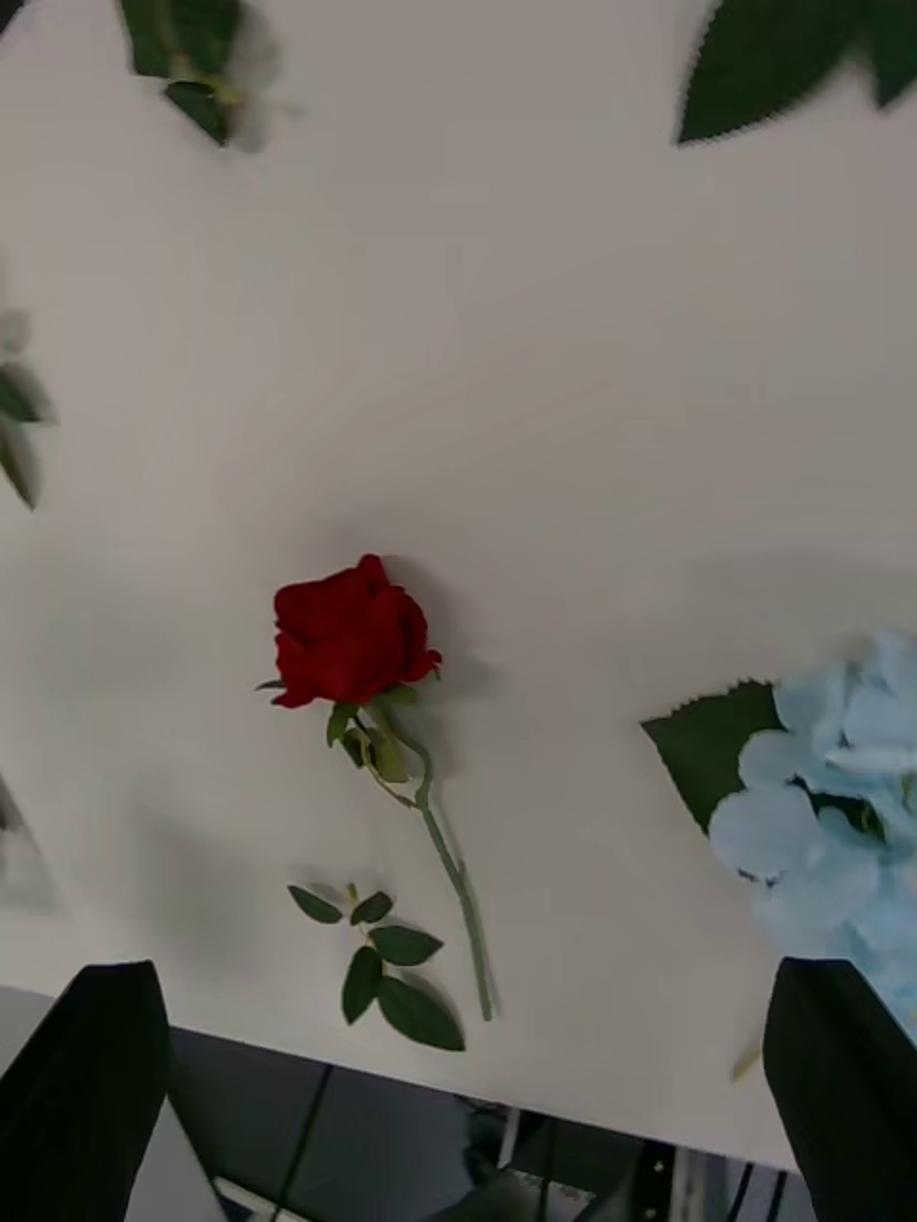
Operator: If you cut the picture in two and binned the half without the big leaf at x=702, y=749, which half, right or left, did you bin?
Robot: left
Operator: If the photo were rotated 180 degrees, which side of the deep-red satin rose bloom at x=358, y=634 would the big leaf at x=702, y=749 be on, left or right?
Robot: left
